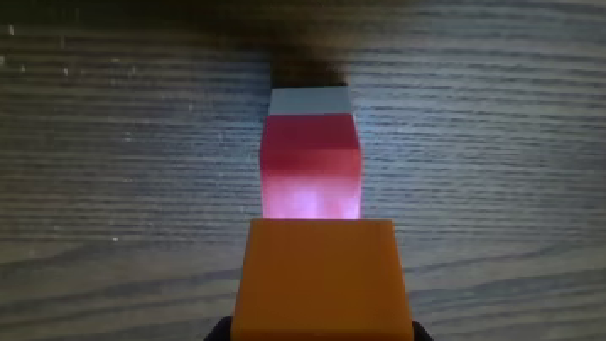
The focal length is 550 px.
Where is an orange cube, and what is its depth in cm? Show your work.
Position in the image: (321, 333)
Edges: (232, 330), (411, 330)
Size in pixels = 411 - 232 = 179 px
Physical size ~ 2.5 cm
Distance from the camera = focal length * physical size / size in pixels = 550 * 2.5 / 179 = 7.7 cm
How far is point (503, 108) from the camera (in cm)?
18.6
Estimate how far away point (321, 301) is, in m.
0.081
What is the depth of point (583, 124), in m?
0.189
